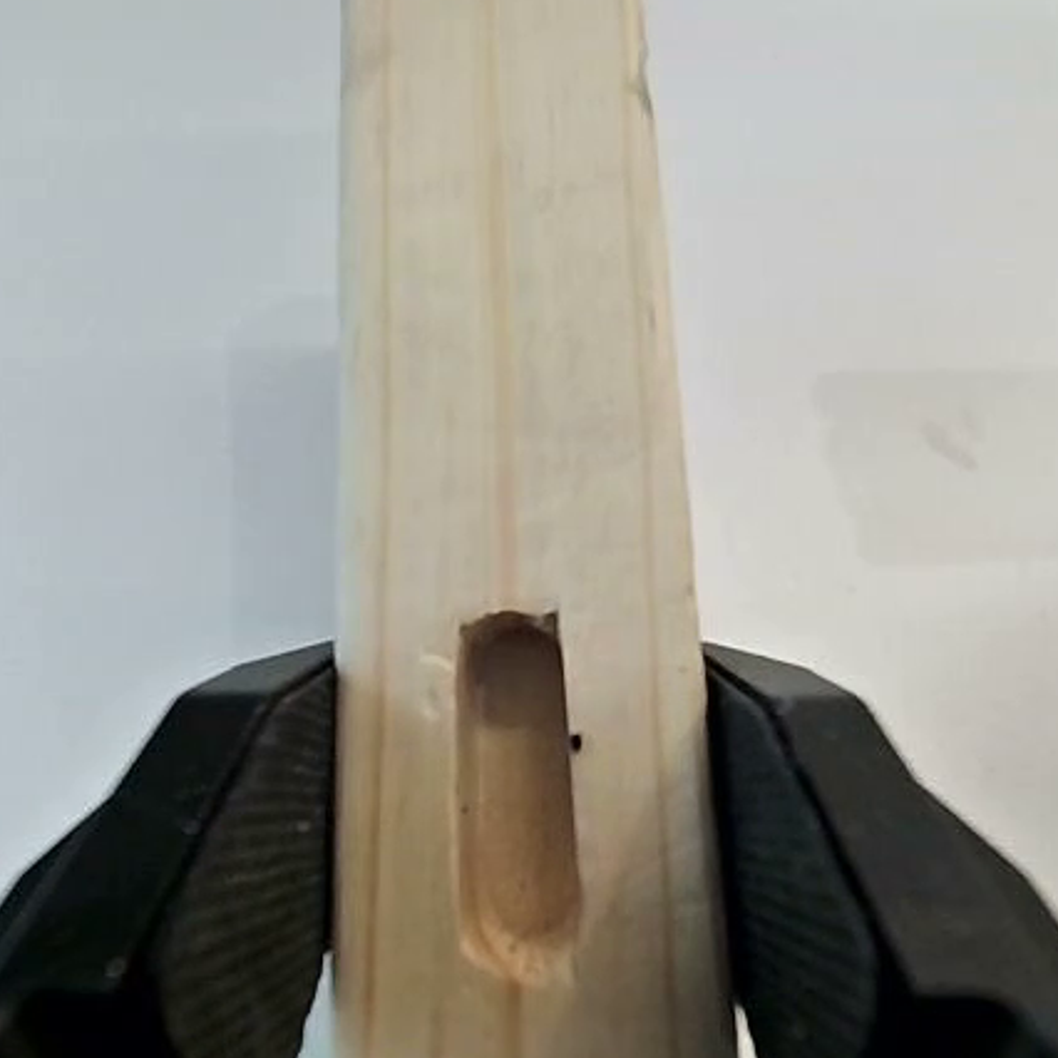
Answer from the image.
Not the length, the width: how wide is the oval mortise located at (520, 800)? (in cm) 1.2 centimetres
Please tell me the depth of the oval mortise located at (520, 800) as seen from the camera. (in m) 0.080 metres
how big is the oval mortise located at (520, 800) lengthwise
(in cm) 3.8 centimetres
